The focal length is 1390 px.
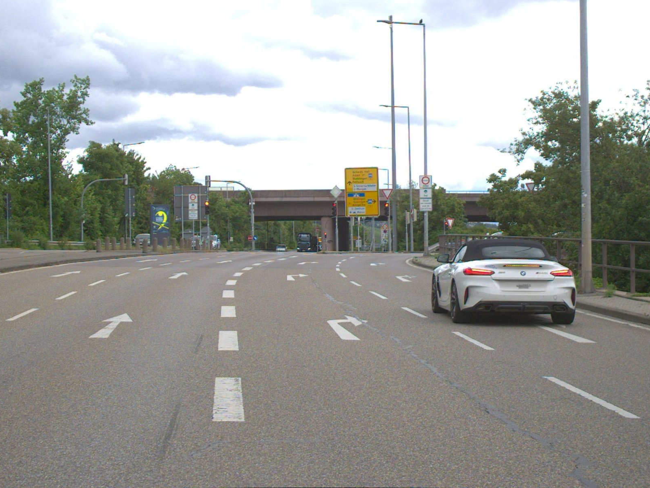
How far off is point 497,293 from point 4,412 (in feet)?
34.9

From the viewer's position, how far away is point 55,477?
8.33 meters

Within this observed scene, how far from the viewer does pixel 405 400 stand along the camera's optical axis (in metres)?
12.0

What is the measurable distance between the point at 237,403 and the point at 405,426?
73.0 inches

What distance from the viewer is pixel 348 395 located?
40.9ft

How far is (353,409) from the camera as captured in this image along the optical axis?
11560 millimetres

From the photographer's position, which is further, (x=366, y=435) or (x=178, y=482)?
(x=366, y=435)

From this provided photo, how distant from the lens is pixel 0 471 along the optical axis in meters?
8.43

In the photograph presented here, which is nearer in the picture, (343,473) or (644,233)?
(343,473)

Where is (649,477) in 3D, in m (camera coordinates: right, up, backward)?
(2.01, -1.44, -8.65)

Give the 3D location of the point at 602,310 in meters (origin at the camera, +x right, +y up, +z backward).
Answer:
(4.99, -1.19, -25.07)

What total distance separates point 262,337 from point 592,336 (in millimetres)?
4642

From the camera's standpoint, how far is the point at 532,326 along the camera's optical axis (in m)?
21.1

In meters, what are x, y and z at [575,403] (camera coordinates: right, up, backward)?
(2.17, -1.37, -12.08)

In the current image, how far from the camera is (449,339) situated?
61.5ft

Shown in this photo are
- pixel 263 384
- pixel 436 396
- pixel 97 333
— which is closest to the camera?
pixel 436 396

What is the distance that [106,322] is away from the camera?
20.7 metres

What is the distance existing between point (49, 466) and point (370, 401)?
3876 mm

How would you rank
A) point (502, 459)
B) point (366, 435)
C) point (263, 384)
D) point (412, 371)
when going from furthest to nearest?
1. point (412, 371)
2. point (263, 384)
3. point (366, 435)
4. point (502, 459)

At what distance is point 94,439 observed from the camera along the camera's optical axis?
31.9ft

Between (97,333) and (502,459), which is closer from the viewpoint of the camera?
(502,459)

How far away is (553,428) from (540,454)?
1.27 meters

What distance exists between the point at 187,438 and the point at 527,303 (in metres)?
11.2
